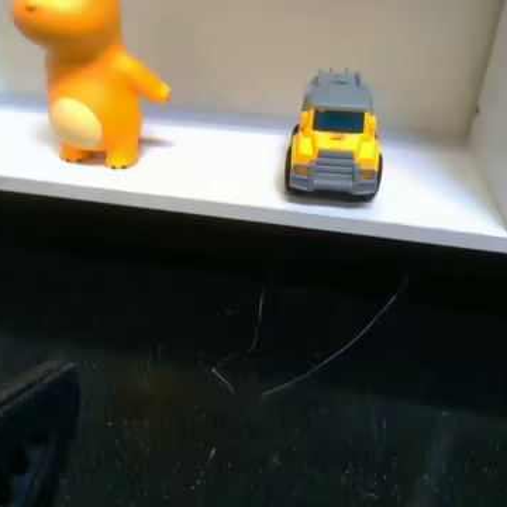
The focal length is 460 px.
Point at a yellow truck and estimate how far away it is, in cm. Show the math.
Pixel: (334, 134)
Edge pixels: (295, 128), (377, 138)
Size in the image = sqrt((377 - 295)^2 + (138 - 128)^2) = 83 px
Real size: about 5.4 cm
Distance from the camera = focal length * real size / size in the image = 460 * 5.4 / 83 = 29.9 cm
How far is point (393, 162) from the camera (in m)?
0.376
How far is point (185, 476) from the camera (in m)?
0.239
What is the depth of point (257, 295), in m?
0.369
